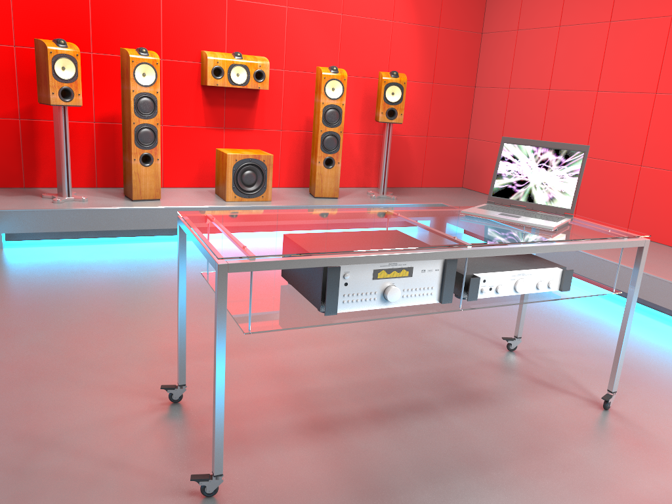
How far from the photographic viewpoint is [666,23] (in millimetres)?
3923

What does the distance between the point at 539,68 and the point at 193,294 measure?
3594 millimetres

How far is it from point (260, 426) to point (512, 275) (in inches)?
38.4

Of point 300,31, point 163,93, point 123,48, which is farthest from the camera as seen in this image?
point 300,31

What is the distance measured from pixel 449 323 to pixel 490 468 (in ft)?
3.94

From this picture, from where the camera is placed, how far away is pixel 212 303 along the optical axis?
3.02 metres

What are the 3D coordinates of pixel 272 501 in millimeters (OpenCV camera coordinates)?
(-176, 688, 1604)

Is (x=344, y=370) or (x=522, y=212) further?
(x=344, y=370)

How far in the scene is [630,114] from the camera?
4197mm

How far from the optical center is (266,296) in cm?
178

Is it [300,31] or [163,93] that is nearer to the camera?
[163,93]

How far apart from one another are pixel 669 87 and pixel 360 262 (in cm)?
339

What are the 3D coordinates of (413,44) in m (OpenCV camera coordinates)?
(0.71, -1.90, 5.34)

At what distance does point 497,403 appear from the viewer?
222 centimetres

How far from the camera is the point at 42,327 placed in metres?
2.59

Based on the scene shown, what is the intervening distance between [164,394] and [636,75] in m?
3.86

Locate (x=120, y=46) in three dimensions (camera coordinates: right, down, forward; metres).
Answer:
(-1.61, -1.54, 4.35)

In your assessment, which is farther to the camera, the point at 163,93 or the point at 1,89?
the point at 163,93

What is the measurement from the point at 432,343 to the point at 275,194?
248cm

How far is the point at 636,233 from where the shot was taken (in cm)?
208

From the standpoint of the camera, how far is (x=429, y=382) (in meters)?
2.35

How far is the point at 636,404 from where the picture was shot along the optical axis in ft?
7.52

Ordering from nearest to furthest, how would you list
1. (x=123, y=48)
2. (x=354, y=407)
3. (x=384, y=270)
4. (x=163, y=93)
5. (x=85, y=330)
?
(x=384, y=270) → (x=354, y=407) → (x=85, y=330) → (x=123, y=48) → (x=163, y=93)
